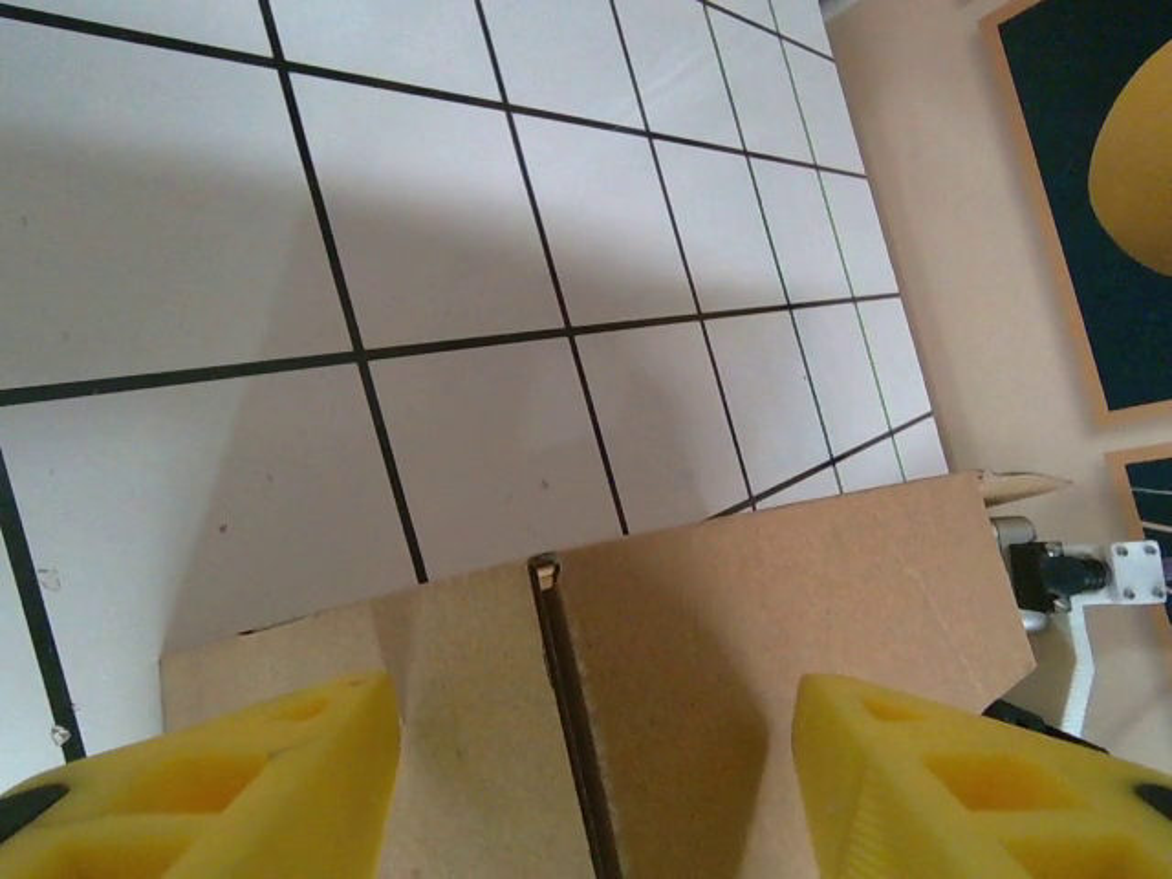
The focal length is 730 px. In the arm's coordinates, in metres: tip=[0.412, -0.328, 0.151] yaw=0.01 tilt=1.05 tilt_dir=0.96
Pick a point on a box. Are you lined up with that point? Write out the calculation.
Box: at (596, 694)
Where the gripper would land if lowered straight down: (593, 707)
Offset right in the image ≈ -0.002 m
Offset up in the image ≈ 0.001 m
Image right, in the arm's axes = (cos(yaw), sin(yaw)) = (cos(0.01), sin(0.01)) = (1.000, 0.010)
Image up, in the arm's axes = (-sin(yaw), cos(yaw)) = (-0.010, 1.000)
Move = offset right * image right + offset up * image up = -0.002 * (1.000, 0.010) + 0.001 * (-0.010, 1.000) = (-0.002, 0.001) m
Goal = tip + move = (0.412, -0.328) + (-0.002, 0.001) = (0.410, -0.327) m
Distance to move = sqrt((-0.002)^2 + 0.001^2) = 0.002 m
Lined up (within 0.02 m)? 0.002 < 0.02, so yes
